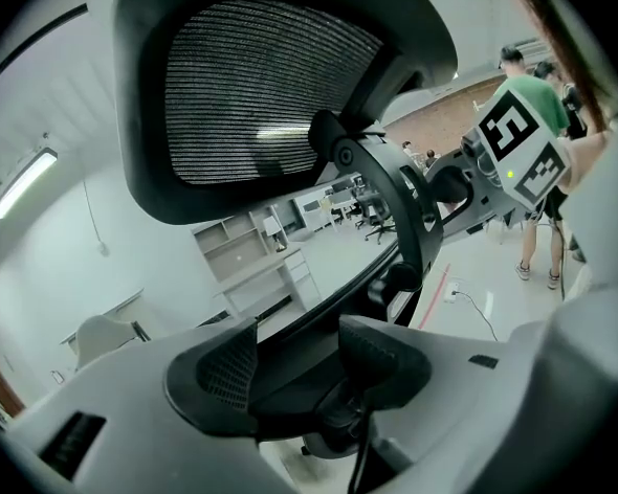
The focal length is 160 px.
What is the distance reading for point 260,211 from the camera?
1700mm

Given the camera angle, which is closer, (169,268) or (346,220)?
(169,268)

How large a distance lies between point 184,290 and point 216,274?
14.63 inches

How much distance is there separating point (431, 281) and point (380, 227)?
5.446ft

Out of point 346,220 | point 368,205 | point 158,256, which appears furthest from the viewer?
point 346,220

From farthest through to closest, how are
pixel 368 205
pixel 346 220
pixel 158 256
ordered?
pixel 346 220
pixel 368 205
pixel 158 256

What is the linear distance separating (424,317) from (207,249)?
2037 millimetres

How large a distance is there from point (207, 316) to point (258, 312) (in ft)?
1.864

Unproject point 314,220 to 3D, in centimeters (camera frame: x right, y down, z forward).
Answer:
(19.9, -90.8, 529.4)

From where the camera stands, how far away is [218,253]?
1.502 metres

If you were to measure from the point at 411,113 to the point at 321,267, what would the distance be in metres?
5.319

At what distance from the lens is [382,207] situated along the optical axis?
92.50 inches

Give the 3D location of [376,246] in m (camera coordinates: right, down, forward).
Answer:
(1.118, -0.006, 2.514)

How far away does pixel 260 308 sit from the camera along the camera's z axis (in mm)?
1574

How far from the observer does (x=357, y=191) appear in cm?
248.3

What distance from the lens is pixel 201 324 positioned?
1.400 m

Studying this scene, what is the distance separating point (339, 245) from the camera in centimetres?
320.9

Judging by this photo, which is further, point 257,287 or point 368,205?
point 368,205

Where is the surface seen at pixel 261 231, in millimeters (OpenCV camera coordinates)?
(-526, -168, 1688)

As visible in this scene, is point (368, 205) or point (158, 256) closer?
point (158, 256)

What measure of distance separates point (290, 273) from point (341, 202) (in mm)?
2564

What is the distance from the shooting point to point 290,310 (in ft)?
6.067

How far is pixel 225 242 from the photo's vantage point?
149.5 cm
